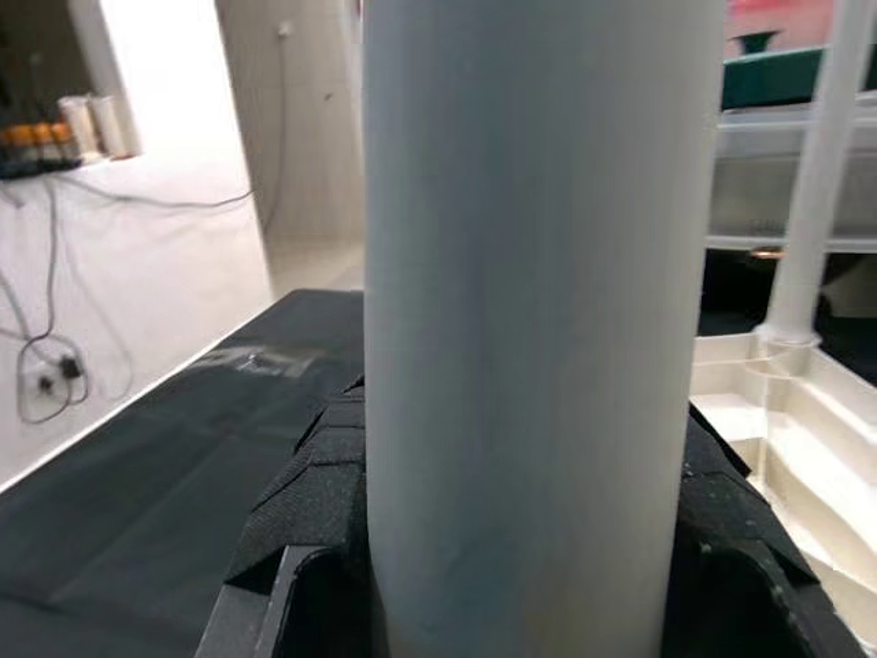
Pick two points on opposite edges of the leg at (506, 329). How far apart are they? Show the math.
Real span ≈ 3.5 cm
Endpoints: (365, 329), (695, 329)
Span in pixels = 695 - 365 = 330 px
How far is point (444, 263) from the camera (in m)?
0.05
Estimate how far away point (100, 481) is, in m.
0.51
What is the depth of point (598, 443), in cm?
5.4
